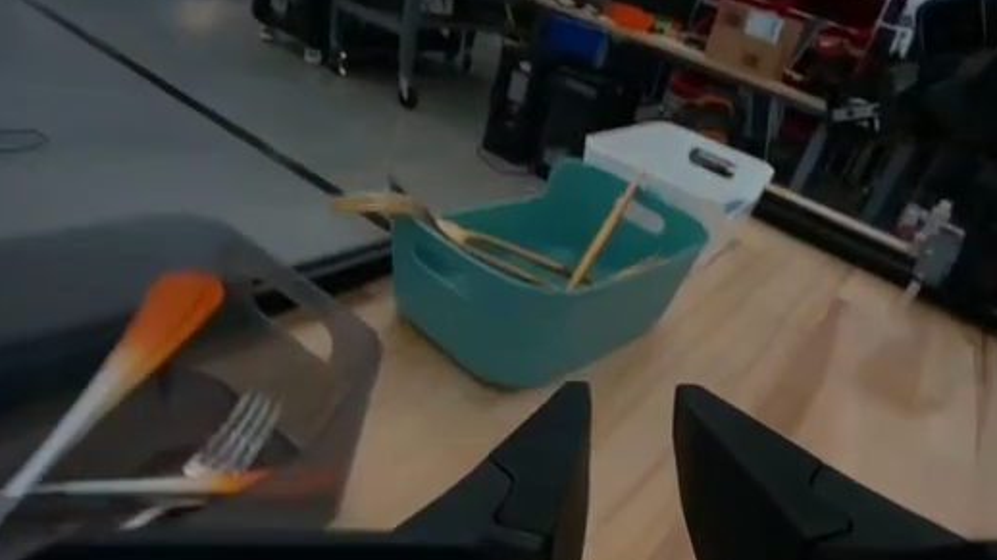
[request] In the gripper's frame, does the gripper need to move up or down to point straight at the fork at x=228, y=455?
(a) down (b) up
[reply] (a)
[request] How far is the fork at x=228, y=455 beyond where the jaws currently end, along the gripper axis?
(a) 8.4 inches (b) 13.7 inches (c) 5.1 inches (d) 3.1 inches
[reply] (c)
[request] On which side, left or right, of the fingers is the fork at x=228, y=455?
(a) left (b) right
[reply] (a)
